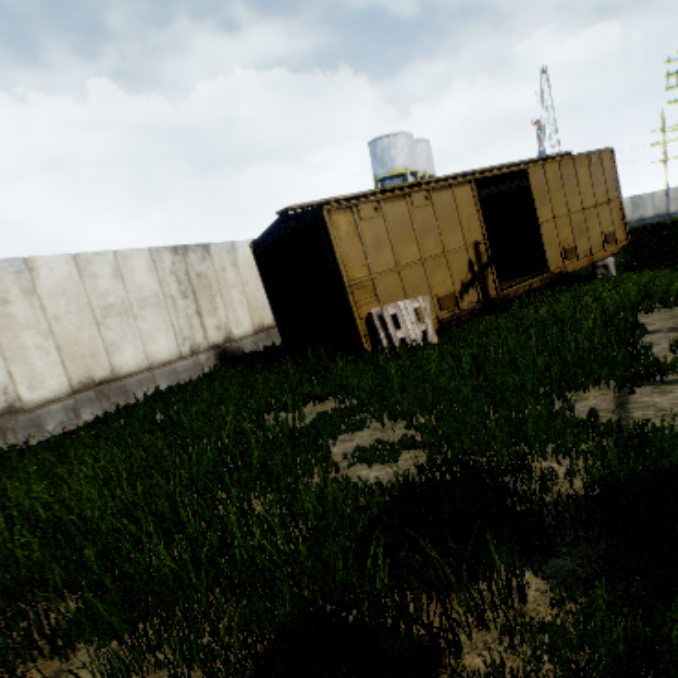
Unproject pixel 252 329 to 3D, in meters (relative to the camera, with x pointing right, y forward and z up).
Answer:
(-2.77, 19.60, 0.18)

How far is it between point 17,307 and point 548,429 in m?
10.8

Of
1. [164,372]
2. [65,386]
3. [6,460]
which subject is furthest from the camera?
[164,372]

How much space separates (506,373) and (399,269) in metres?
5.87

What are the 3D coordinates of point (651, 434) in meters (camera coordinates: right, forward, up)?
(3.01, 5.43, -0.92)

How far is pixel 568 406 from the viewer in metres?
7.18

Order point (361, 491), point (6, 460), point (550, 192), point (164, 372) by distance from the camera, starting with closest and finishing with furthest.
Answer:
point (361, 491) < point (6, 460) < point (164, 372) < point (550, 192)

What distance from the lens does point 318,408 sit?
10468mm

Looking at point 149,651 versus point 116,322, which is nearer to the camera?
point 149,651

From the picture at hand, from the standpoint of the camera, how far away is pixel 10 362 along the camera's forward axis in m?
12.1

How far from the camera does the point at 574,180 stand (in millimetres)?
19241

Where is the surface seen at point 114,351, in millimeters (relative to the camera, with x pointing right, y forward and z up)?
(-5303, 14445, -401)

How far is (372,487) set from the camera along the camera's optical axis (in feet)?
18.3

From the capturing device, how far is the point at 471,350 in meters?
10.9

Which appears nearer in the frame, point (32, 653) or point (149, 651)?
point (149, 651)

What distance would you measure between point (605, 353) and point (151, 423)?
817cm

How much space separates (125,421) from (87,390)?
7.47 ft

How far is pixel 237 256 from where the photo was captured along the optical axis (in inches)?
770

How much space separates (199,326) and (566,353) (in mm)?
11218

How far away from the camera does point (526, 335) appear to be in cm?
1120

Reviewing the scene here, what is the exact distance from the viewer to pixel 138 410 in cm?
1249

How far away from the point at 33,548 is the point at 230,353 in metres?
13.0

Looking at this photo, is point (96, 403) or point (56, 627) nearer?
point (56, 627)
